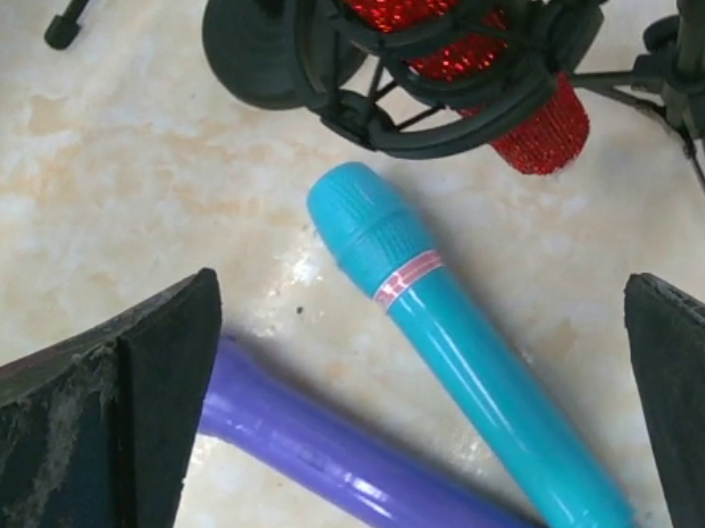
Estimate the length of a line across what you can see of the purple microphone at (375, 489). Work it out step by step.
Actual size ≈ 3.2 cm
Edges: (358, 518), (400, 451)
Size in pixels = √((400 - 358)² + (518 - 451)²) = 79 px
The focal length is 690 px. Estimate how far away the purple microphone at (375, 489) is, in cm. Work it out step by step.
Distance = focal length × actual size / size in pixels = 690 × 3.2 / 79 = 27.9 cm
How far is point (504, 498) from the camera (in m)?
0.308
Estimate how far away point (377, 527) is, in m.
0.294
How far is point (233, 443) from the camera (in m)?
0.313
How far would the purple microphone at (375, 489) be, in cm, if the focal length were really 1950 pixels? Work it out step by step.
Distance = focal length × actual size / size in pixels = 1950 × 3.2 / 79 = 79.0 cm
